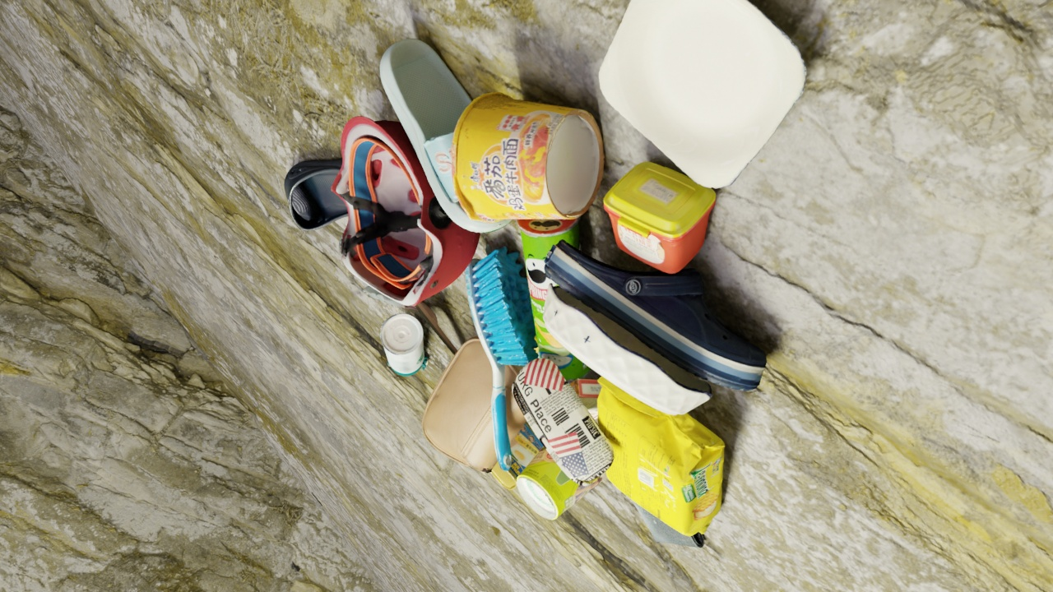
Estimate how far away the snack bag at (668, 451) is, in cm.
92.9
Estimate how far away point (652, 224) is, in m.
0.692
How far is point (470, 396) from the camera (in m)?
1.090
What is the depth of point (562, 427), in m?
0.898
